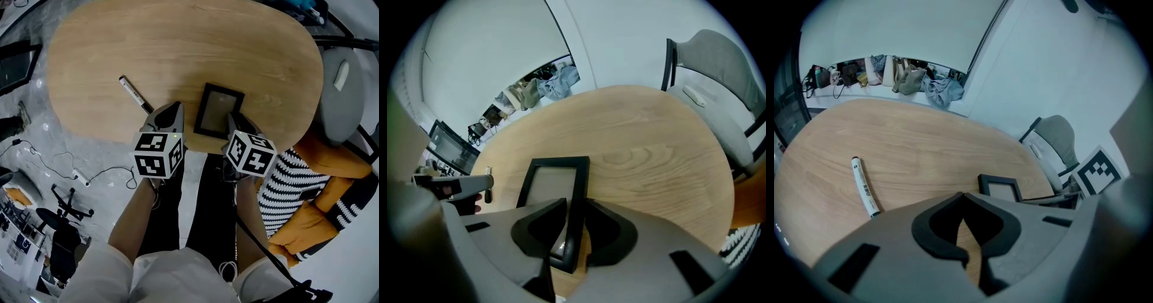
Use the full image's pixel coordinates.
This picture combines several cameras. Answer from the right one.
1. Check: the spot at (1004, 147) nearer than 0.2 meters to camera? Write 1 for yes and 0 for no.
0
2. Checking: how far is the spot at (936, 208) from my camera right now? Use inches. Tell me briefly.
The camera sees the spot at (936, 208) at a depth of 2.7 inches.
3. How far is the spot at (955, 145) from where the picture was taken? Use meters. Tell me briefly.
The spot at (955, 145) lies at roughly 0.233 meters from the camera.
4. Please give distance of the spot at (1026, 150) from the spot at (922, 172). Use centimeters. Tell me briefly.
The 3D distance between the spot at (1026, 150) and the spot at (922, 172) comes to 48.9 centimeters.
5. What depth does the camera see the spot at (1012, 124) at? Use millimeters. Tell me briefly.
Measured from the camera, the spot at (1012, 124) is 922 millimeters away.
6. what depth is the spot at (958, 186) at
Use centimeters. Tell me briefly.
From the lens, the spot at (958, 186) is about 15.9 centimeters away.
